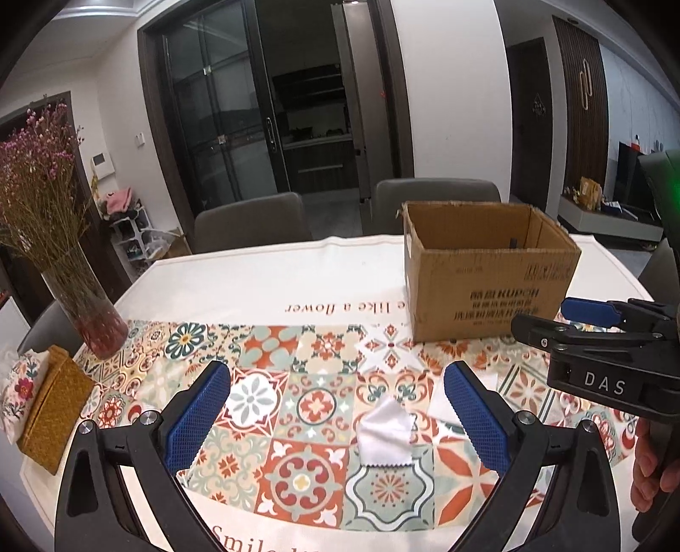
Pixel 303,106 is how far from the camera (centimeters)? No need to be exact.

292 centimeters

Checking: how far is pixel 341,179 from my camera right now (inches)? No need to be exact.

126 inches

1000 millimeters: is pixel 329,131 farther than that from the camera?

yes

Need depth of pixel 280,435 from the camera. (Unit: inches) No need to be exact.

10 inches

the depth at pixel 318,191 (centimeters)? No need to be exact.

334 centimeters

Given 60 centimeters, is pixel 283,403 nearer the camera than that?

yes

